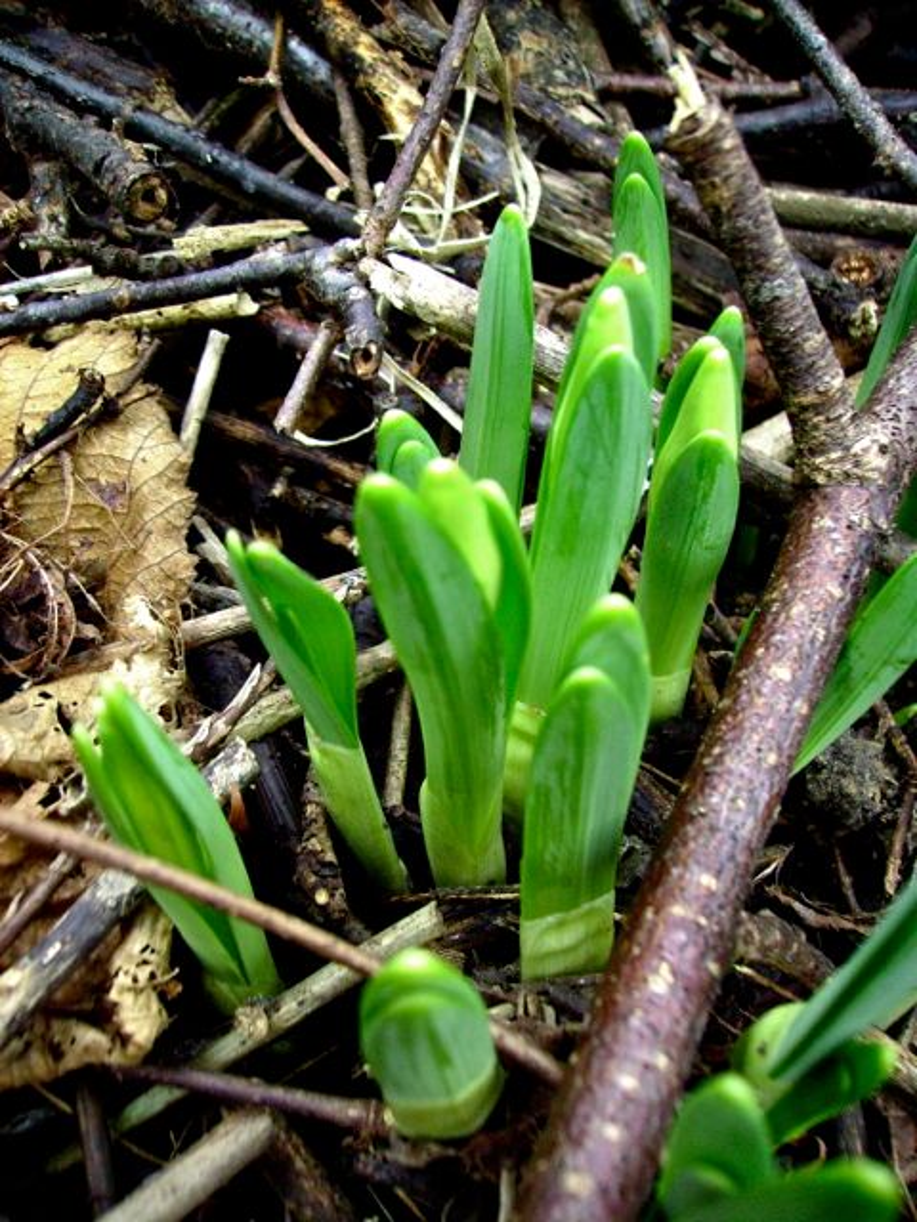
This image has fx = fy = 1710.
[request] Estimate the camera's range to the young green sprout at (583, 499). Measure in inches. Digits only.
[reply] 9.4
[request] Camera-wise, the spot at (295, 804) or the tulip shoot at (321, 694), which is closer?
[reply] tulip shoot at (321, 694)
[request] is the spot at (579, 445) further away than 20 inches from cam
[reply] no
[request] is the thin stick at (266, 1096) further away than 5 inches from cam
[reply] yes
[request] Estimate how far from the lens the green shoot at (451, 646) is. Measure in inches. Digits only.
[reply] 8.7
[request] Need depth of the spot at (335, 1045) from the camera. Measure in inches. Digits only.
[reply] 10.0
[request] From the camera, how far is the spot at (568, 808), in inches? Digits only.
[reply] 8.9
